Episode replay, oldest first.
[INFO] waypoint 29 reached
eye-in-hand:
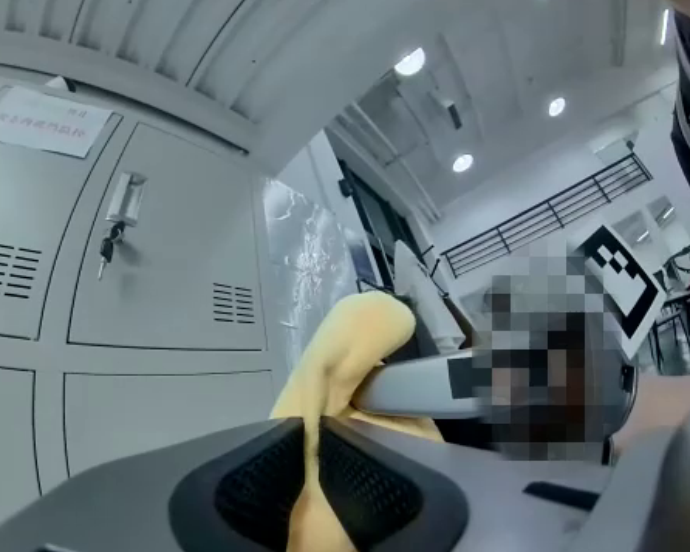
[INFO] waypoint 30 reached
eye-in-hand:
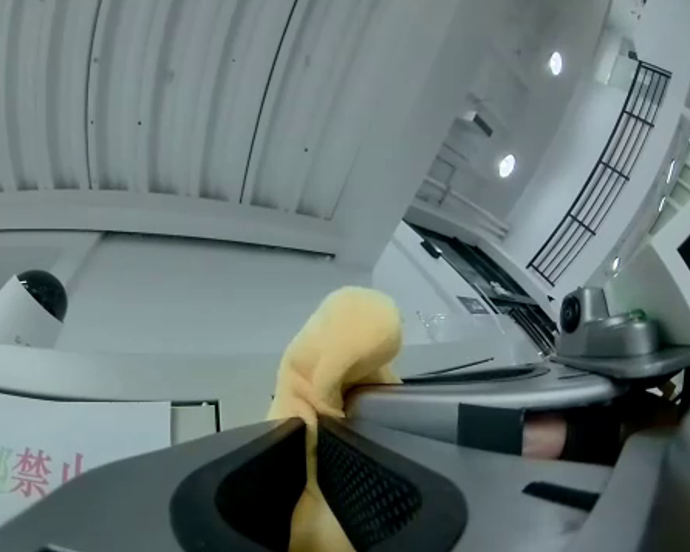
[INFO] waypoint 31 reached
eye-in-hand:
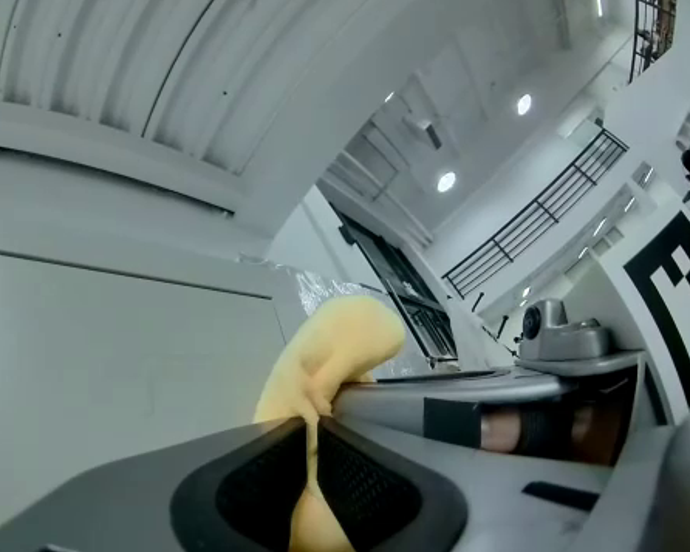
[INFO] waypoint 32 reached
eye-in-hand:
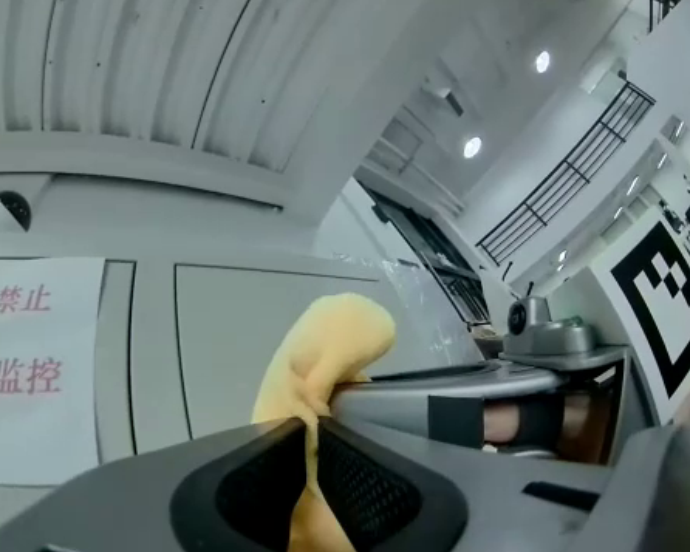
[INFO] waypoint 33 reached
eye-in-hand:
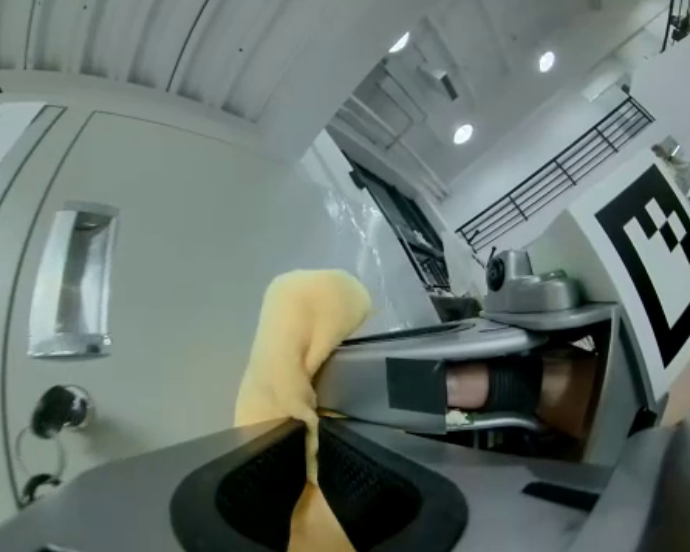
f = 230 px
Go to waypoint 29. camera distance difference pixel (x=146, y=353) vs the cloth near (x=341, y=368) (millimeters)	90
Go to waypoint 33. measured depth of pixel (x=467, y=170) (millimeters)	5859
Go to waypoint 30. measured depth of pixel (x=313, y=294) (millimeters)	956
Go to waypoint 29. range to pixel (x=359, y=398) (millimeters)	122
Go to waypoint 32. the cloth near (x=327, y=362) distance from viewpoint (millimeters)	108
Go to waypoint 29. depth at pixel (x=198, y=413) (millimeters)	211
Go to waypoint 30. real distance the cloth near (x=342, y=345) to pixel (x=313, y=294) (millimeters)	859
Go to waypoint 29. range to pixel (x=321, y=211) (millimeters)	875
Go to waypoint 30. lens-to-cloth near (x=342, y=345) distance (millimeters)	108
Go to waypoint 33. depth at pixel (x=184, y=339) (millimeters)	111
